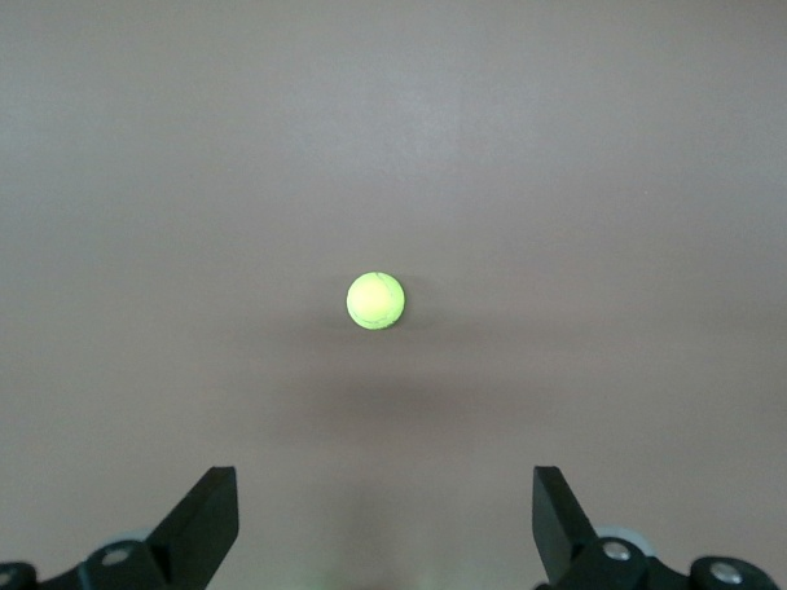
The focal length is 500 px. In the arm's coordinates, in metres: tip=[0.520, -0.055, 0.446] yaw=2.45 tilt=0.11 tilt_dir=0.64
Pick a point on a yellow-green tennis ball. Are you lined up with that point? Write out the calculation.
Yellow-green tennis ball: at (376, 302)
Going straight down, the gripper lands at: (419, 265)
Offset right in the picture ≈ -0.048 m
Offset up in the picture ≈ -0.033 m
Picture right, in the arm's axes = (cos(yaw), sin(yaw)) = (cos(2.45), sin(2.45)) = (-0.770, 0.638)
Picture up, in the arm's axes = (-sin(yaw), cos(yaw)) = (-0.638, -0.770)
Move = offset right * picture right + offset up * picture up = -0.048 * (-0.770, 0.638) + (-0.033) * (-0.638, -0.770) = (0.058, -0.005) m
Goal = tip + move = (0.520, -0.055) + (0.058, -0.005) = (0.578, -0.060) m
Length of the move = sqrt(0.058^2 + (-0.005)^2) = 0.058 m
Lined up (within 0.02 m)? 0.058 >= 0.02, so no
